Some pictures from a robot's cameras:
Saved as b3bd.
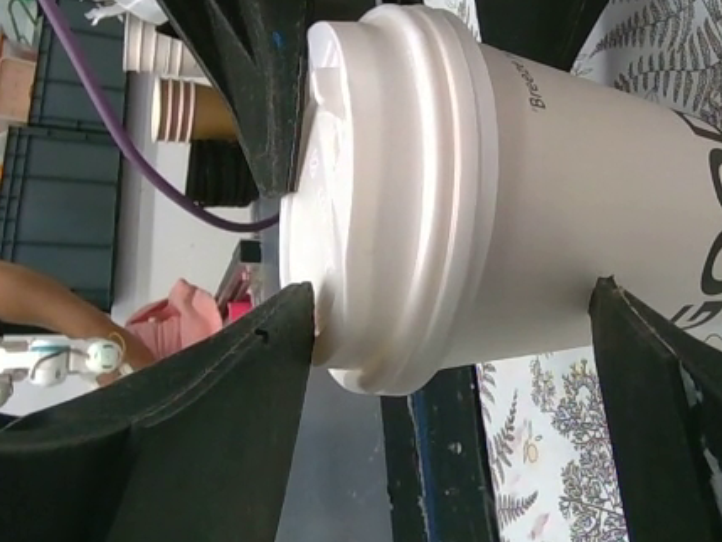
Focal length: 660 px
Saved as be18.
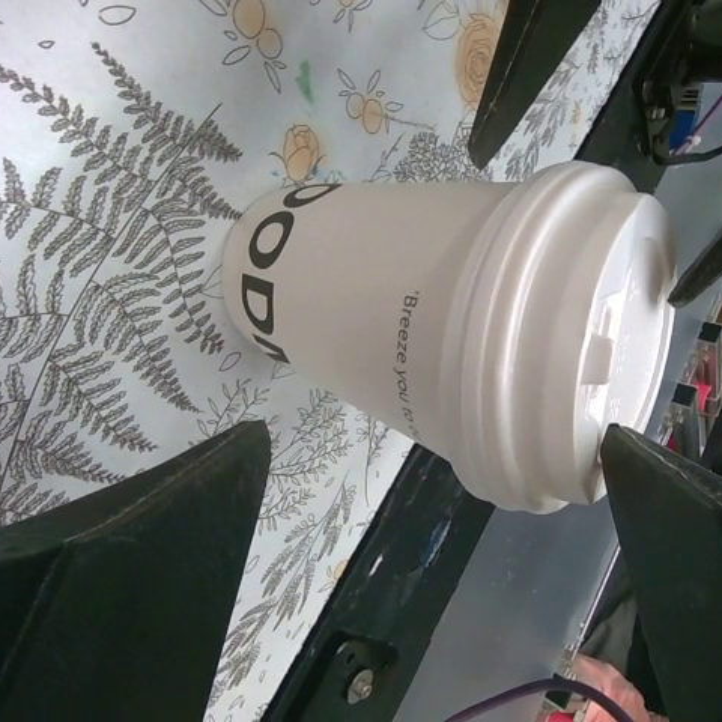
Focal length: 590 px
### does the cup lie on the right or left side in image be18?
right

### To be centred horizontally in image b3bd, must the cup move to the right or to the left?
left

